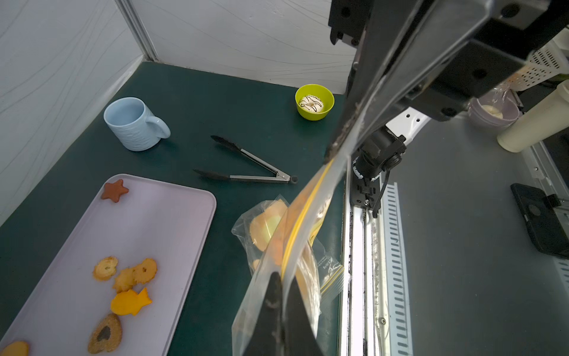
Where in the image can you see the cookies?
(13, 348)

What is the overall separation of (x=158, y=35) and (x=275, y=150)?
0.567 m

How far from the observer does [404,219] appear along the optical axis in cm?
46.5

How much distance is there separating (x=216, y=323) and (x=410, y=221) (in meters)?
0.454

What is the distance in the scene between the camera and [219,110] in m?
0.593

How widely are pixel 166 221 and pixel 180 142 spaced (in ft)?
0.655

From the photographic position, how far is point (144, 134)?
0.487 meters

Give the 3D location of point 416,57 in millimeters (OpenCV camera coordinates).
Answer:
(64, -51, 94)

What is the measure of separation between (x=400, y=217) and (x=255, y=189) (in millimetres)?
349

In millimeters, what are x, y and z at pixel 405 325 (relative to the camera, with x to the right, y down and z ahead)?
(231, 267, 371)

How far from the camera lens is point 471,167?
540 millimetres

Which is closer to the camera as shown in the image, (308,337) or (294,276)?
(308,337)

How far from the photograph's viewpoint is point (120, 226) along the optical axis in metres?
0.426

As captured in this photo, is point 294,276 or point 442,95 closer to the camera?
point 294,276

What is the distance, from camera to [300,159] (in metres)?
0.526

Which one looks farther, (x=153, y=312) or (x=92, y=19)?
(x=92, y=19)

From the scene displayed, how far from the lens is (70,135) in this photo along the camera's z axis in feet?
1.728

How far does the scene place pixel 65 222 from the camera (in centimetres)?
42.6
